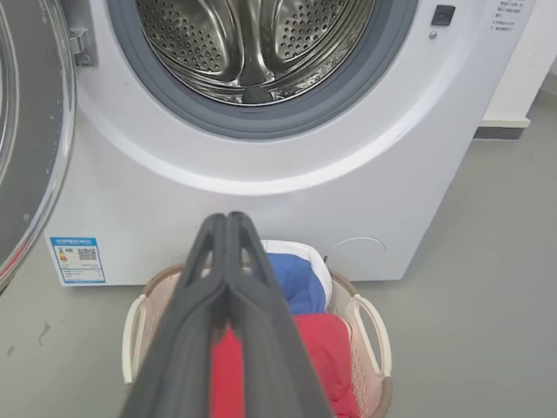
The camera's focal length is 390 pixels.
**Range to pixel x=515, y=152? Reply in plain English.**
The distance from the camera to pixel x=515, y=152 is 124.8 cm.

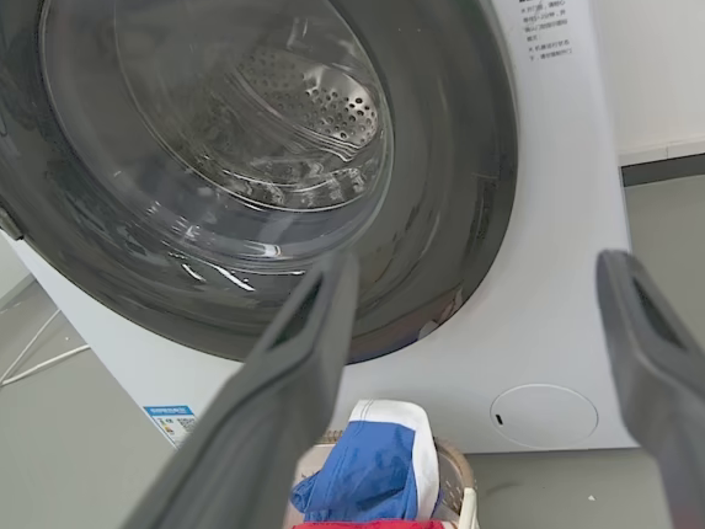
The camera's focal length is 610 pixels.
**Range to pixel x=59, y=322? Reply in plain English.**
The distance from the camera to pixel x=59, y=322 is 144.9 cm.

